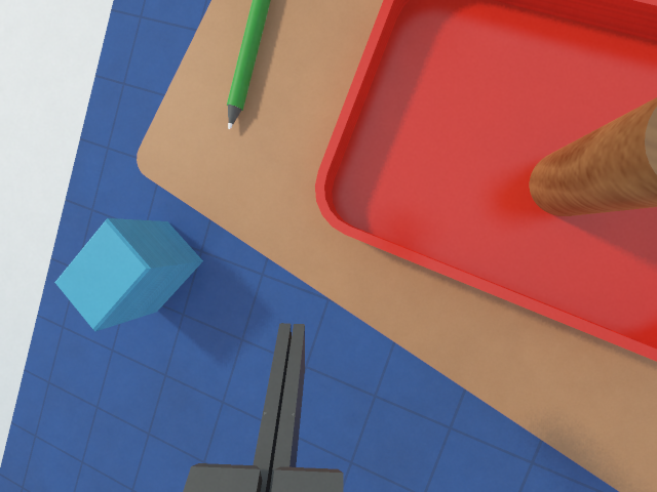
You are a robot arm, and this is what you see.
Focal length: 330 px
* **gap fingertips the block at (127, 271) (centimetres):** 12
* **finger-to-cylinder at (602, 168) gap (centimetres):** 12
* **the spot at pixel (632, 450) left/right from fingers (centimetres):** right 17
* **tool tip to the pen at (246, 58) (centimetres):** 18
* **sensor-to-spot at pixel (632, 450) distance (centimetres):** 18
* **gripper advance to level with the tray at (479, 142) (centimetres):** 12
